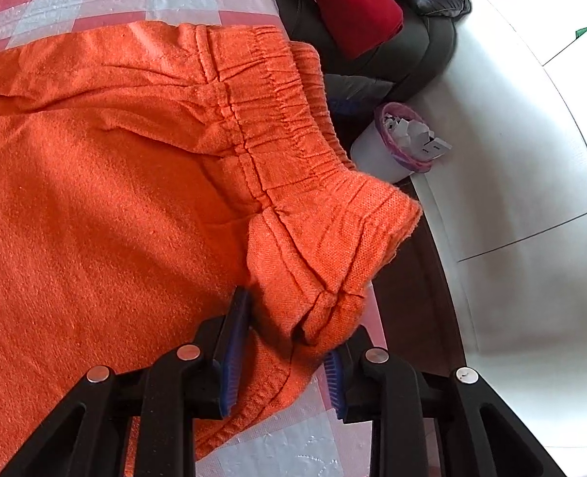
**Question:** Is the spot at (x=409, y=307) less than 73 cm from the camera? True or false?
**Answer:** False.

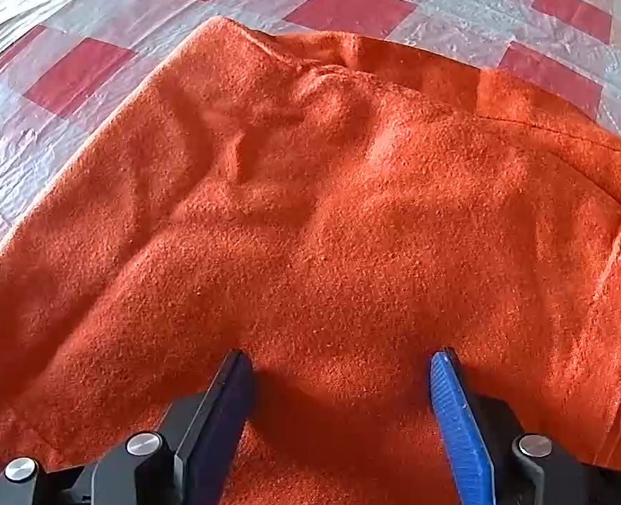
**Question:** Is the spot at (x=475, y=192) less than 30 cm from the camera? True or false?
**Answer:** True.

